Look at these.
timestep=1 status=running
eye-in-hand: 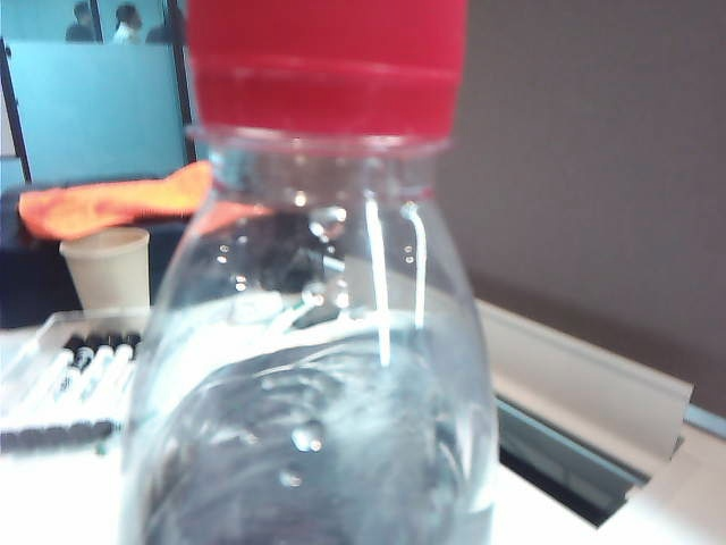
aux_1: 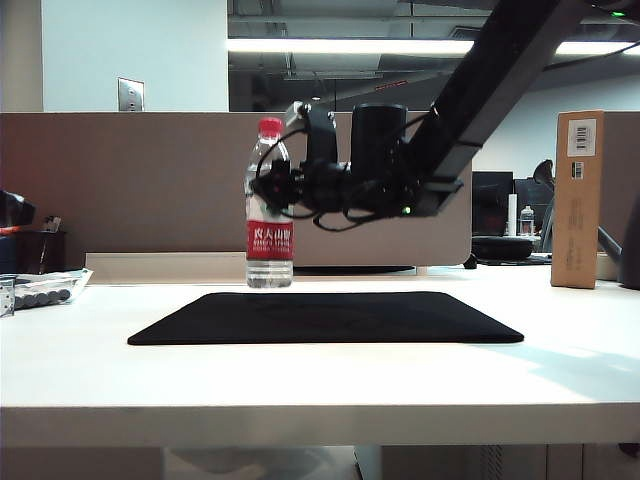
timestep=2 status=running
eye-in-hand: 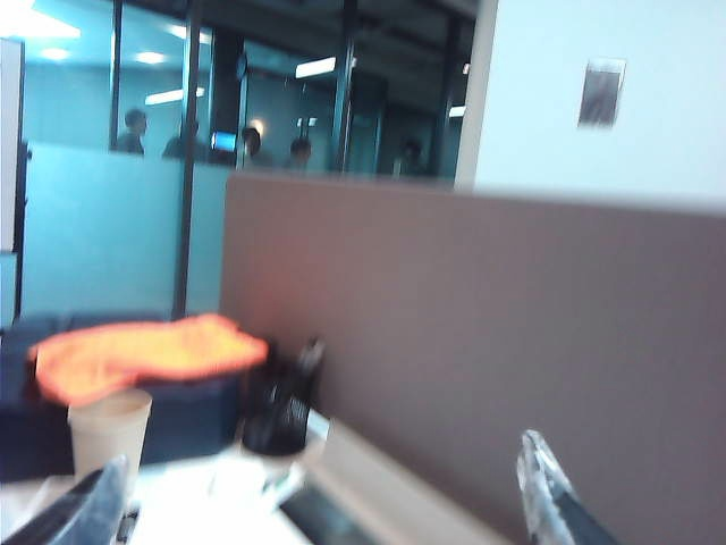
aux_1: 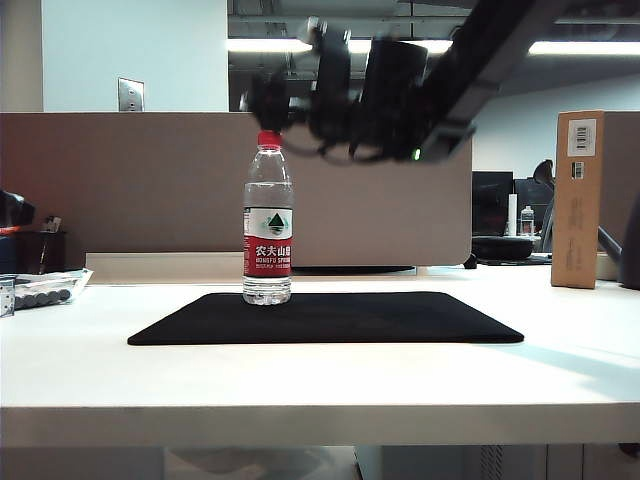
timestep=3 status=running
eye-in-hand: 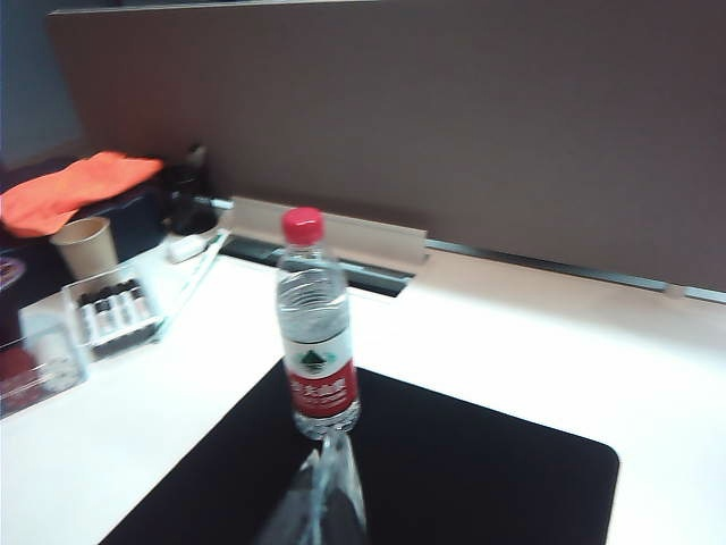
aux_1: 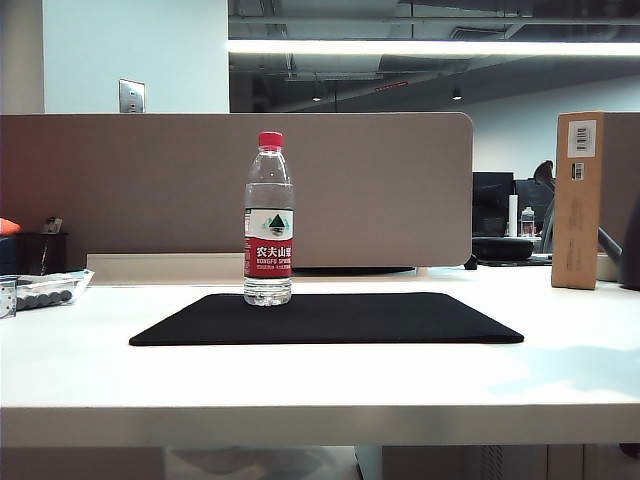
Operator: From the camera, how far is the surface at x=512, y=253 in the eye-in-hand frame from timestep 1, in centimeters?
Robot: About 45.1cm
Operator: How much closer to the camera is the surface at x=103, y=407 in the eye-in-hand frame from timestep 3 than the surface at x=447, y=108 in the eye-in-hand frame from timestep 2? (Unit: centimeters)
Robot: 286.8cm
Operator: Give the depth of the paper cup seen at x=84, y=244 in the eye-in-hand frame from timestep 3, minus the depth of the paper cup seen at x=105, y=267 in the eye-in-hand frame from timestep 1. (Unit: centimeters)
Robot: 24.5cm
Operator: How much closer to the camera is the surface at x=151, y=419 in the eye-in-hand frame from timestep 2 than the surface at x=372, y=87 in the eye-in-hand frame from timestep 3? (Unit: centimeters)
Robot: 11.8cm
